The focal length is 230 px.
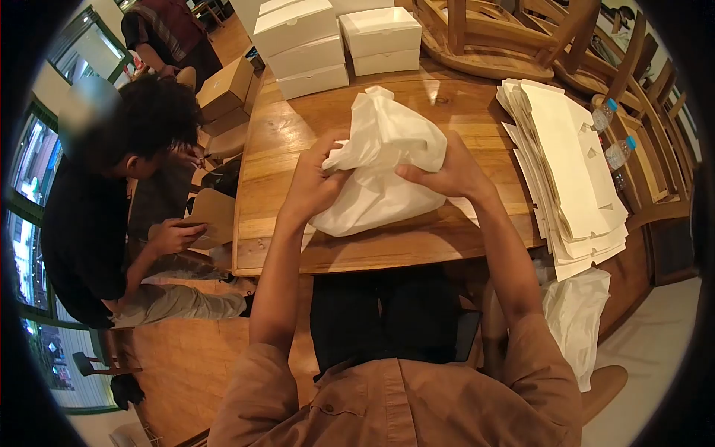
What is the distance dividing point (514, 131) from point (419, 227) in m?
0.304

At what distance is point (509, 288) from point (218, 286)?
56.23 inches

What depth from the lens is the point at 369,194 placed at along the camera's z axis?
12.39 inches

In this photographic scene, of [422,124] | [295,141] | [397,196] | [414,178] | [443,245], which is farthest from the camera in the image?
[295,141]

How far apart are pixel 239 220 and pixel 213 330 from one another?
3.924 feet

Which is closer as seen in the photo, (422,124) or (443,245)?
(422,124)

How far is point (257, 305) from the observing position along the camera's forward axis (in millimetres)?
304

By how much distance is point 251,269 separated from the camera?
1.298 feet

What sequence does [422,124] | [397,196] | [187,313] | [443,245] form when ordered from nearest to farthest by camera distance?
[422,124] < [397,196] < [443,245] < [187,313]

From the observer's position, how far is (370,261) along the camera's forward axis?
1.204ft

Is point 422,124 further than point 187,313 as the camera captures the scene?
No

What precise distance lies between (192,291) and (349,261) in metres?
0.761

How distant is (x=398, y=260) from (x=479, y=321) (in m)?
0.427

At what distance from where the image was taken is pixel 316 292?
609mm

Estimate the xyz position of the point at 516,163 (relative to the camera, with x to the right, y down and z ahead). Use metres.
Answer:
(0.317, -0.116, 0.372)

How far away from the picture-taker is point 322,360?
531 millimetres

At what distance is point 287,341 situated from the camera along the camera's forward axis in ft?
1.102

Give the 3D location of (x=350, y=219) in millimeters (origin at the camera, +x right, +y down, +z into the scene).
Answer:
(-11, -2, 317)

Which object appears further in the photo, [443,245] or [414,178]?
[443,245]

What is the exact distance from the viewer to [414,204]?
0.311m

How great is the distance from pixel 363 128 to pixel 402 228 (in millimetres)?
199

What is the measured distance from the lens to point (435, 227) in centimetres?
38.0

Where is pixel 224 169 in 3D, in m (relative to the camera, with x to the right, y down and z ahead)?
(-0.494, -0.191, 0.730)
